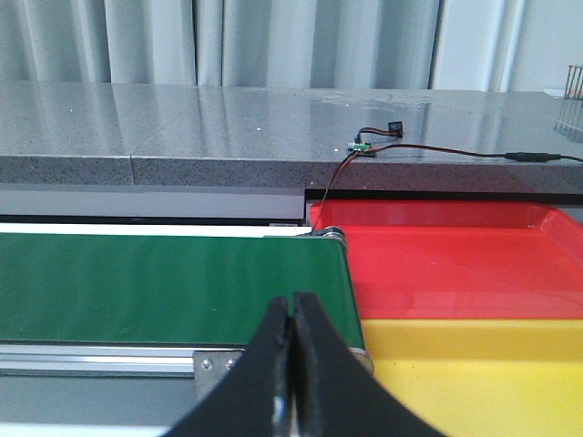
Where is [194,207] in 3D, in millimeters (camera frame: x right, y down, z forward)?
(-126, -1, 603)

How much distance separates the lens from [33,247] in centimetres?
39.8

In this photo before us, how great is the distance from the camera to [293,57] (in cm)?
111.3

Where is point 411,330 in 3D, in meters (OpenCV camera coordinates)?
(0.100, 0.100, 0.368)

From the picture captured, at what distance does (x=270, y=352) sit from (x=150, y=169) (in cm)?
51.6

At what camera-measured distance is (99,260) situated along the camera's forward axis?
1.243ft

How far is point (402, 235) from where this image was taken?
58.3cm

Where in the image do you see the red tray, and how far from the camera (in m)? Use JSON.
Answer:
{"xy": [455, 264], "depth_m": 0.517}

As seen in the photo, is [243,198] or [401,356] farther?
[243,198]

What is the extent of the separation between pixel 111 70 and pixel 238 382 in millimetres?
1171

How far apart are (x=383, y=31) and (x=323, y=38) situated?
0.148m

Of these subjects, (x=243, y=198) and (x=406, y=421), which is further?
(x=243, y=198)

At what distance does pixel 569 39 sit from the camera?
109.5 cm

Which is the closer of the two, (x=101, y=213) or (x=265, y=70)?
(x=101, y=213)

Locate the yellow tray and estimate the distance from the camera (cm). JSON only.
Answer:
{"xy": [474, 373], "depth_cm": 35.7}

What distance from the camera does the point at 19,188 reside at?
58.3 cm

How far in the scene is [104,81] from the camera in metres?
1.141

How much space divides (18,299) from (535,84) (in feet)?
3.968

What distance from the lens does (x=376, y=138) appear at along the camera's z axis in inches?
25.51
